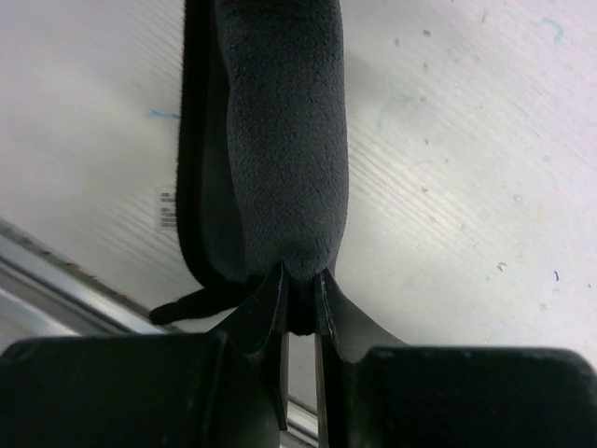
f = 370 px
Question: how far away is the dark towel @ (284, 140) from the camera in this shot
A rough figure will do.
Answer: The camera is 12 cm from the dark towel @ (284, 140).

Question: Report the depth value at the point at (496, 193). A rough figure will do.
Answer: The depth is 19 cm.

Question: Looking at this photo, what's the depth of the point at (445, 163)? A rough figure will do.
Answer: 18 cm or so.

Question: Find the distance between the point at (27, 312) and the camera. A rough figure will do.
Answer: It's 17 cm away.

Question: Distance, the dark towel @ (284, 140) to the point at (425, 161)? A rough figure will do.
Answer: approx 9 cm

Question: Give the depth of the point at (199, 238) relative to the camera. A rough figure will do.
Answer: The depth is 17 cm.

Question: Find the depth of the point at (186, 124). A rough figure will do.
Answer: Around 17 cm.

